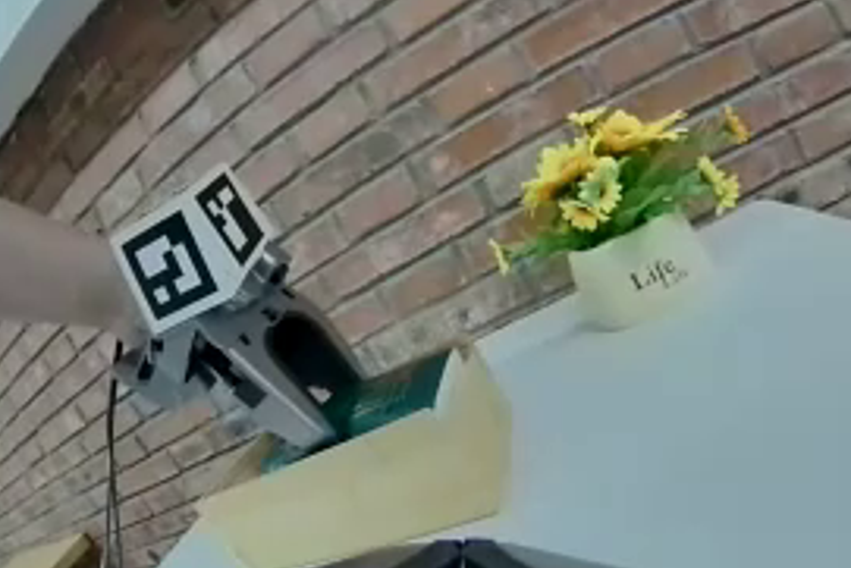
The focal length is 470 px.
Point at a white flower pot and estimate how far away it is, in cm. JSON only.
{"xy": [654, 268], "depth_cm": 38.8}
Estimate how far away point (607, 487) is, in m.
0.25
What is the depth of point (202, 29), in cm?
53.6
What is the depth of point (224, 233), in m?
0.27
